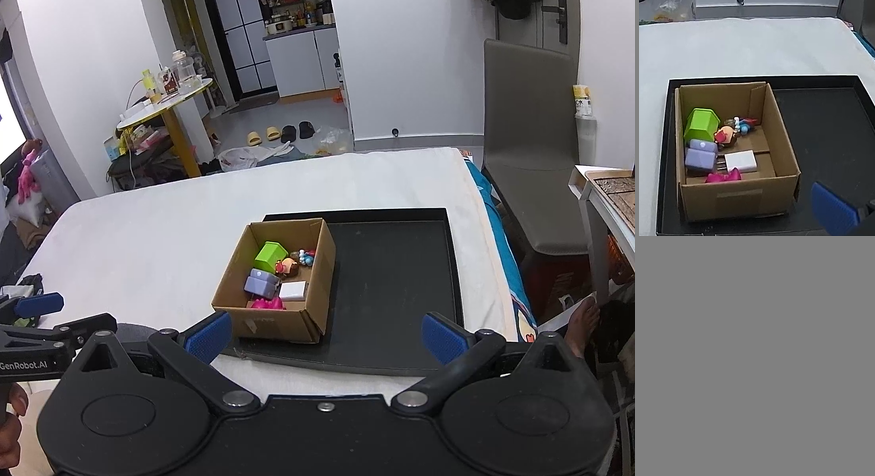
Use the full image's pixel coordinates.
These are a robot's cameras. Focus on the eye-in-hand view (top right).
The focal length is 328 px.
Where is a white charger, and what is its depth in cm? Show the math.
Pixel: (741, 163)
Edges: (726, 164), (755, 160)
Size in pixels = sqrt((755 - 726)^2 + (164 - 160)^2) = 29 px
Actual size: about 4.7 cm
Distance = focal length * actual size / size in pixels = 328 * 4.7 / 29 = 53.2 cm
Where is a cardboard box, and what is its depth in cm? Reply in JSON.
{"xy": [740, 199], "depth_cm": 41.2}
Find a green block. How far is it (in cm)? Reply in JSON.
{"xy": [701, 123], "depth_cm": 53.2}
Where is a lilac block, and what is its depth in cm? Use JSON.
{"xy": [700, 156], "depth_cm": 49.4}
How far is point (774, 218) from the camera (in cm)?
46.0
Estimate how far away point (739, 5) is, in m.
1.87
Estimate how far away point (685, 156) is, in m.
0.52
